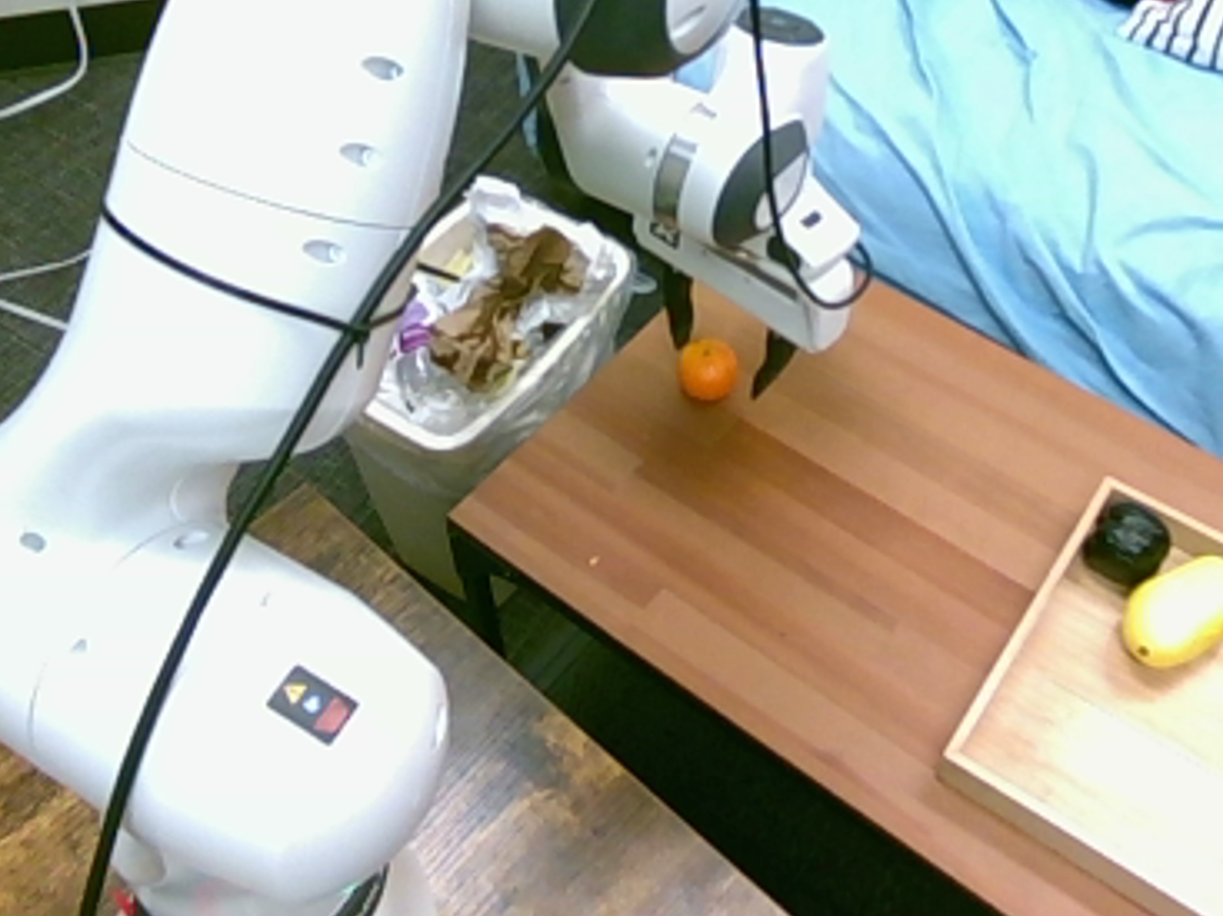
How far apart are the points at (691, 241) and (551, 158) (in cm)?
19.8
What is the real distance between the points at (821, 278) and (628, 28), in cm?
53.2
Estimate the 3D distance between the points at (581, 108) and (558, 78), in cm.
4.7
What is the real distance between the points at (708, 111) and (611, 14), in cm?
40.0
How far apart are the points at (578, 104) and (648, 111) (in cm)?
5.4
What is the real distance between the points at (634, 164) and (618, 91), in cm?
5.3
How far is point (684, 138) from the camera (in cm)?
88.6
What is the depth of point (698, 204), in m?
0.89
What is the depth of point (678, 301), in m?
1.15
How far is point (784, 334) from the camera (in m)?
1.07
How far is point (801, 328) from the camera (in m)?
1.04
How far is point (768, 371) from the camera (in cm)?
110.9
